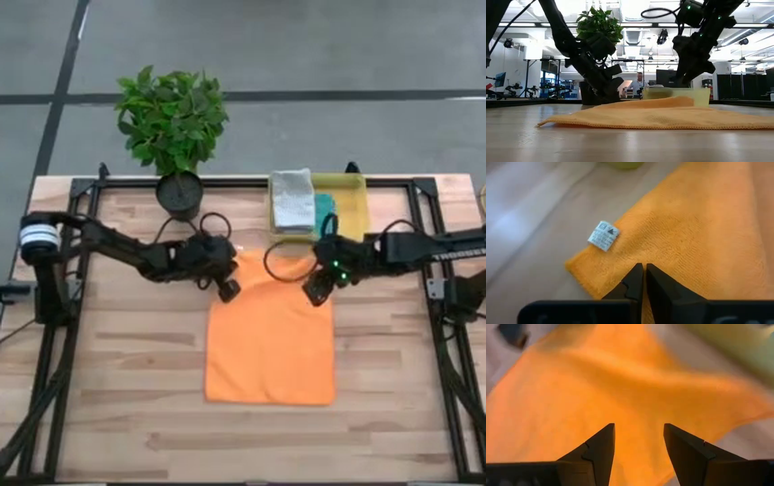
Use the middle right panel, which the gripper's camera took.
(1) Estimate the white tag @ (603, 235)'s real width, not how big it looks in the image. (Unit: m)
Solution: ~0.018 metres
